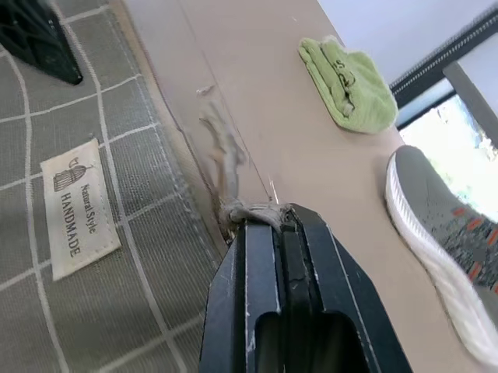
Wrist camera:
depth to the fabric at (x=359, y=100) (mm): 360
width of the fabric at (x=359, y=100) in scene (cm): 8.4
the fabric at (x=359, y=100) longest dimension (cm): 13.8
